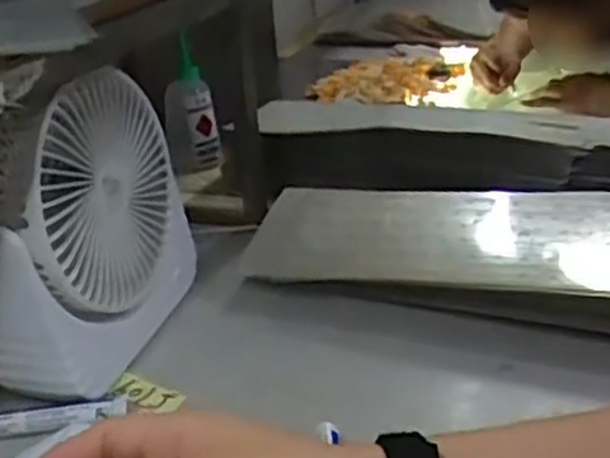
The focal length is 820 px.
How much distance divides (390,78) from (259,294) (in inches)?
30.31

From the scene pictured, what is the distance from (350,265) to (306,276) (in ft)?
0.130

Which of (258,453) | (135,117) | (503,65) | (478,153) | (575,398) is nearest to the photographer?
(258,453)

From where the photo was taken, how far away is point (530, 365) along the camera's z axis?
54.8cm

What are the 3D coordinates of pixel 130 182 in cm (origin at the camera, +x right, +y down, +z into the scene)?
(-12.3, -3.3, 58.4)

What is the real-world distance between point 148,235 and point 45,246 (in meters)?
0.119

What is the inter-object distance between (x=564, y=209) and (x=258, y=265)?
0.249 meters

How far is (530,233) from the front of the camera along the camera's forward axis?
0.612m

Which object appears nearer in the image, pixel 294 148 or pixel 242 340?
pixel 242 340

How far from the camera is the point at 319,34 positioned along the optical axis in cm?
175.1

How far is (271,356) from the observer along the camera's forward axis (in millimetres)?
621

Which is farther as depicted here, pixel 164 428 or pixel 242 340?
pixel 242 340

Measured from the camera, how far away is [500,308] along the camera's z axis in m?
0.586

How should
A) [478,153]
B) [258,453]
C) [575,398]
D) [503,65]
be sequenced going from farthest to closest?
[503,65] → [478,153] → [575,398] → [258,453]

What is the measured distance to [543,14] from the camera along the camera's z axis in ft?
4.074

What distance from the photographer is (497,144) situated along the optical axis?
0.765 m

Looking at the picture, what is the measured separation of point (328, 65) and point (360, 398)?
106.9cm

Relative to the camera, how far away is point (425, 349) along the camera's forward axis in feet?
1.940

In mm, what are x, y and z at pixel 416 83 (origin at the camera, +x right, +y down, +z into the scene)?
(183, -240, 1344)

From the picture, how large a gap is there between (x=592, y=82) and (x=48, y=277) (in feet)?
2.836

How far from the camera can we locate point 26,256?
501 mm

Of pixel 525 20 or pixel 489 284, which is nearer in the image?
pixel 489 284

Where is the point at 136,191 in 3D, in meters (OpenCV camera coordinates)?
(-0.121, -0.027, 0.594)
